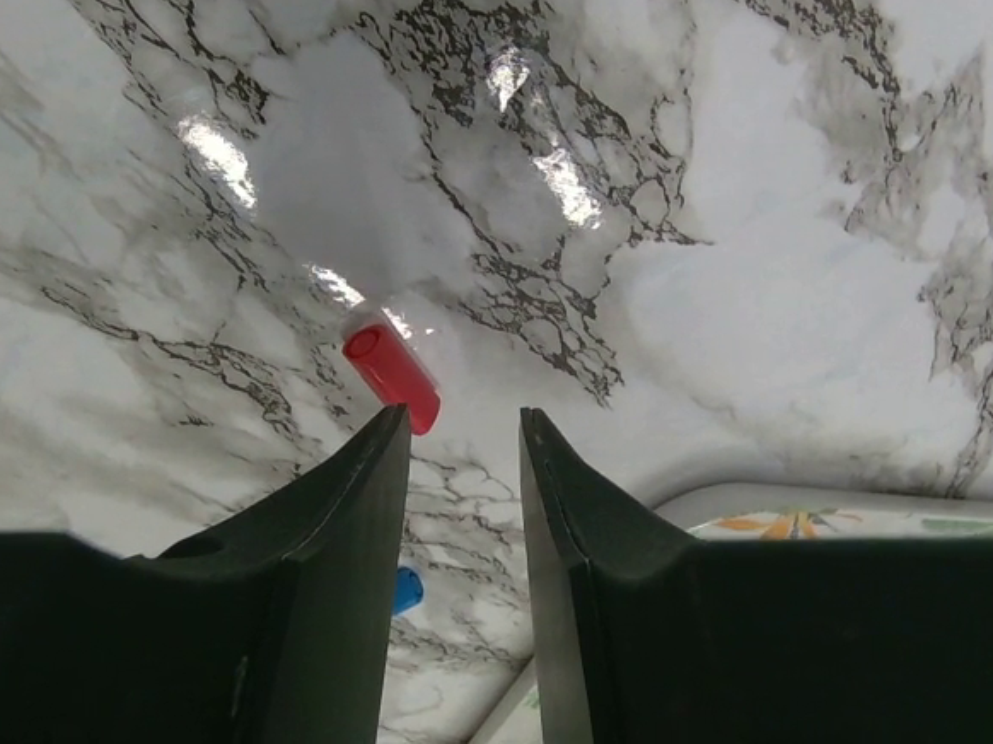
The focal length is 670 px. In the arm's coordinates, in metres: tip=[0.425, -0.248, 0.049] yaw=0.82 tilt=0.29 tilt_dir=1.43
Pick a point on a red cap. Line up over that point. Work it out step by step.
Red cap: pixel (377, 352)
Where the gripper would land: (438, 342)
Error right in the image ≈ -0.015 m
Error up in the image ≈ 0.005 m
Image right, in the arm's axes = (cos(yaw), sin(yaw)) = (cos(0.82), sin(0.82)) = (0.682, 0.731)
Image up, in the arm's axes = (-sin(yaw), cos(yaw)) = (-0.731, 0.682)
Move = error right * image right + error up * image up = -0.015 * (0.682, 0.731) + 0.005 * (-0.731, 0.682) = (-0.014, -0.008) m
New position = tip + move = (0.425, -0.248) + (-0.014, -0.008) = (0.411, -0.256) m
Distance to move = sqrt((-0.014)^2 + (-0.008)^2) = 0.016 m
Lined up already (within 0.02 m)? 0.016 < 0.02, so yes
